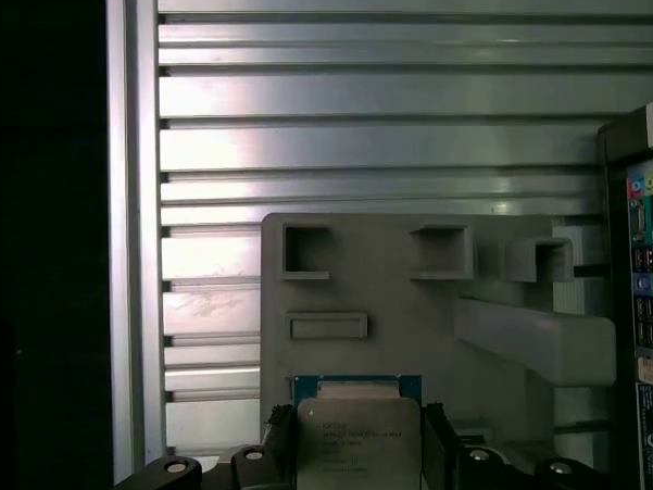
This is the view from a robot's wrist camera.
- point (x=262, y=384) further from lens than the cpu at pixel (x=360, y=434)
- Yes.
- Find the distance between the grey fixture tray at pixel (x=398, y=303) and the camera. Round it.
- ~12 in.
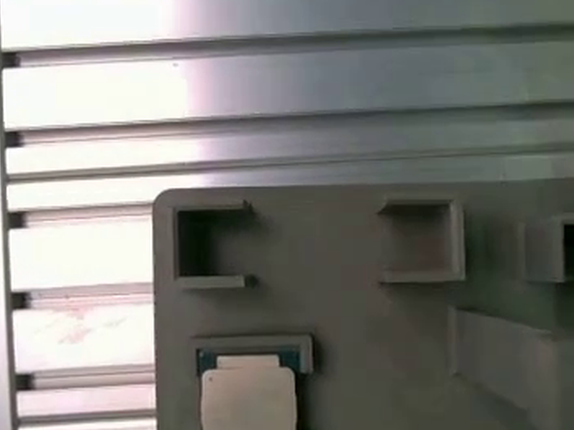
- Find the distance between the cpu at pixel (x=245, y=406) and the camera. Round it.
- ~11 in.
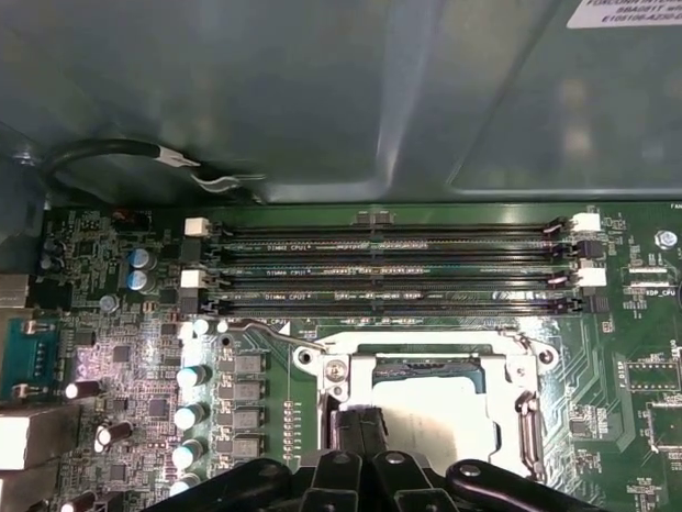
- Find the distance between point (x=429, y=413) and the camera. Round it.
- ~6 in.
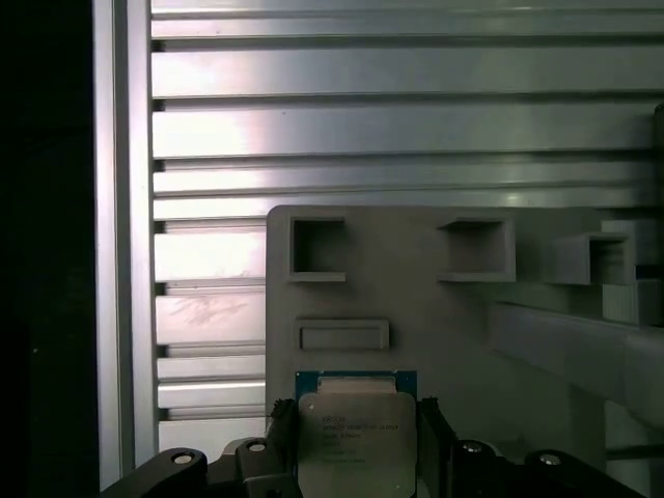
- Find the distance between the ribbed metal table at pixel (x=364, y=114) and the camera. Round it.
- ~11 in.
